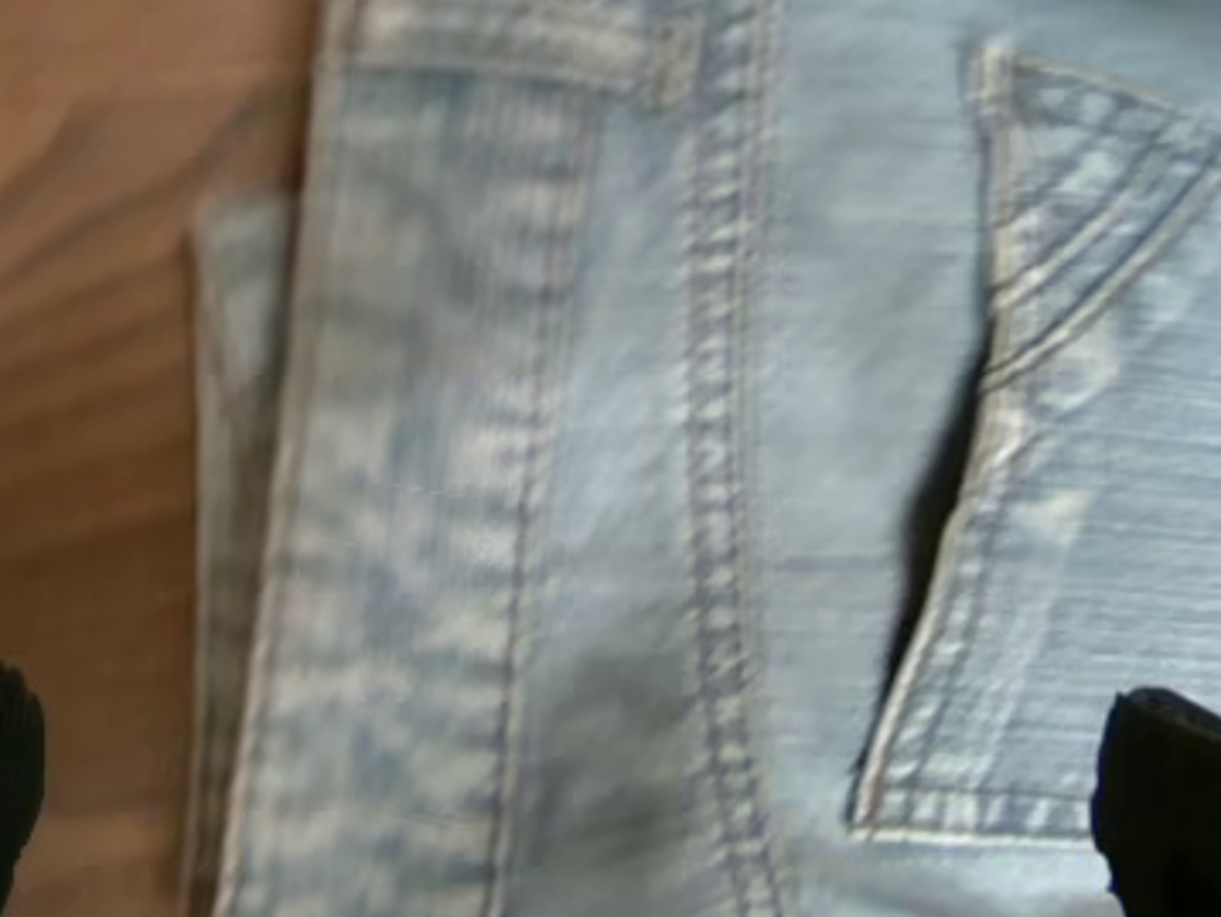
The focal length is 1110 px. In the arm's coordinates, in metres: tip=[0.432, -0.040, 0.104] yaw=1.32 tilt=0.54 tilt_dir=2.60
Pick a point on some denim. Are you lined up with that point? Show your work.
Denim: at (932, 192)
Where the gripper would land: (466, 552)
Offset right in the image ≈ 0.073 m
Offset up in the image ≈ 0.063 m
Image right, in the arm's axes = (cos(yaw), sin(yaw)) = (cos(1.32), sin(1.32)) = (0.248, 0.969)
Image up, in the arm's axes = (-sin(yaw), cos(yaw)) = (-0.969, 0.248)
Move = offset right × image right + offset up × image up = 0.073 × (0.248, 0.969) + 0.063 × (-0.969, 0.248) = (-0.043, 0.086) m
Goal = tip + move = (0.432, -0.040) + (-0.043, 0.086) = (0.389, 0.046) m
Distance to move = √((-0.043)² + 0.086²) = 0.096 m
Lined up (within 0.02 m)? 0.096 ≥ 0.02, so no
